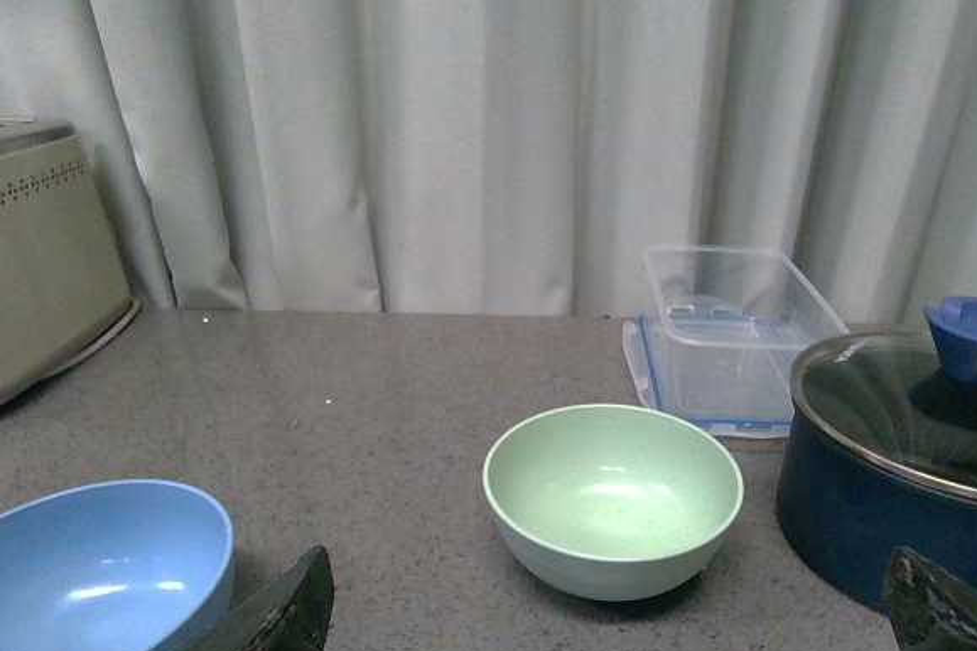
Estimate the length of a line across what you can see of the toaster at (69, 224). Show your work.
Real size ≈ 21.1 cm
Edge pixels: (69, 123), (69, 366)
Apparent size = 366 - 123 = 243 px
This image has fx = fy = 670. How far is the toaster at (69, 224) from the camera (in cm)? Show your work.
Depth = focal length · real size / apparent size = 670 · 21.1 / 243 = 58.2 cm
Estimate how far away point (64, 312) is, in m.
0.58
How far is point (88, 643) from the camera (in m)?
0.33
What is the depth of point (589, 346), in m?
0.64
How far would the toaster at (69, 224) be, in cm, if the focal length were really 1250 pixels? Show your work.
Depth = focal length · real size / apparent size = 1250 · 21.1 / 243 = 108.5 cm
